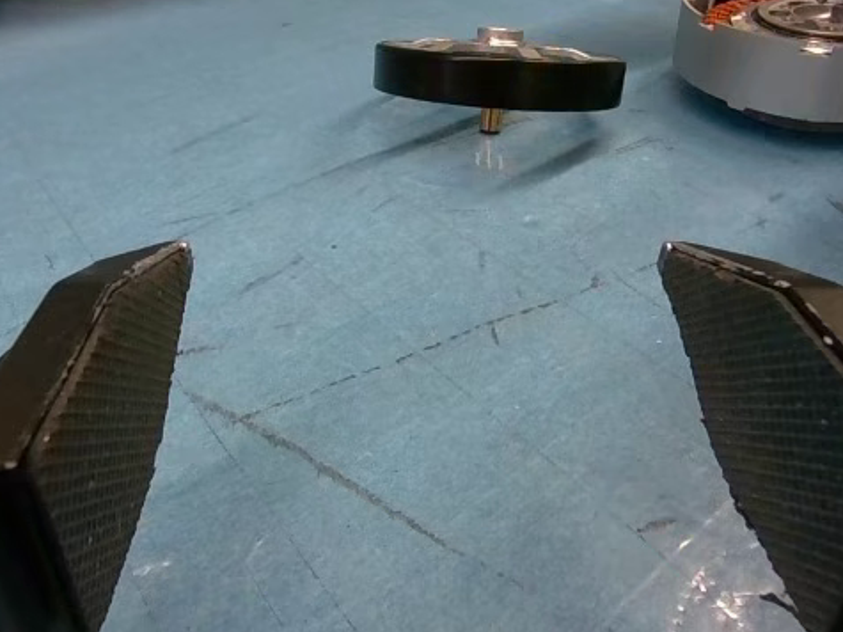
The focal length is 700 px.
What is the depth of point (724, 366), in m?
0.087
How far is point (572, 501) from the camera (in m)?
0.123
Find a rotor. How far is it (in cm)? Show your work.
Pixel: (499, 71)
Edges: (373, 80), (623, 80)
Apparent span = 623 - 373 = 250 px
Physical span ≈ 8.0 cm
Depth = focal length * physical span / apparent span = 700 * 8.0 / 250 = 22.4 cm
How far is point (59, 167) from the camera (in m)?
0.244
